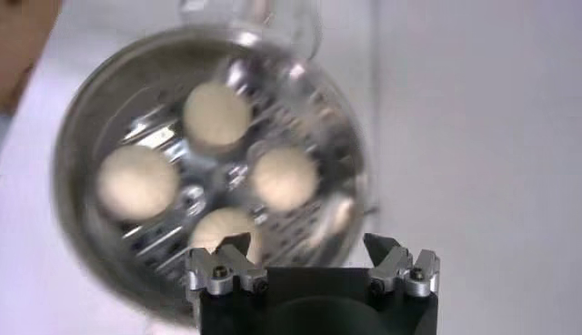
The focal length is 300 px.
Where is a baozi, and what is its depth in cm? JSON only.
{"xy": [216, 113], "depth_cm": 33.7}
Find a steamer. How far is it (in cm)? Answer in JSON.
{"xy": [74, 182], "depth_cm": 26.6}
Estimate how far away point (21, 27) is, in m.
0.502
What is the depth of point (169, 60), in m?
0.337
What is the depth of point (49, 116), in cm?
44.5
